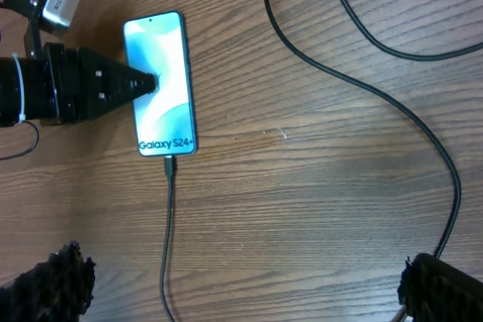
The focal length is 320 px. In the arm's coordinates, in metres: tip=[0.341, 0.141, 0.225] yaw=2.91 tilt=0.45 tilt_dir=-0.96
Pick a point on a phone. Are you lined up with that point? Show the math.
Phone: at (155, 37)
Going straight down, the gripper lands at: (338, 157)
Error right in the picture ≈ -0.204 m
Error up in the picture ≈ 0.125 m
Picture right, in the arm's axes = (cos(yaw), sin(yaw)) = (cos(2.91), sin(2.91)) = (-0.973, 0.230)
Picture up, in the arm's axes = (-sin(yaw), cos(yaw)) = (-0.230, -0.973)
Move = error right × picture right + error up × picture up = -0.204 × (-0.973, 0.230) + 0.125 × (-0.230, -0.973) = (0.170, -0.169) m
Goal = tip + move = (0.341, 0.141) + (0.170, -0.169) = (0.511, -0.028) m
Distance to move = √(0.170² + (-0.169)²) = 0.240 m
Lined up (within 0.02 m)? 0.240 ≥ 0.02, so no
